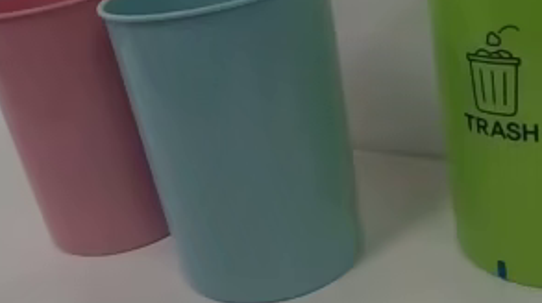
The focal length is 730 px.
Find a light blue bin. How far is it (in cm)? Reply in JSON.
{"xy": [237, 102], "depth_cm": 46.2}
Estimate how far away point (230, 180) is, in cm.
49.0
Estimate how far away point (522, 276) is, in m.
0.493
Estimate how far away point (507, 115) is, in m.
0.443
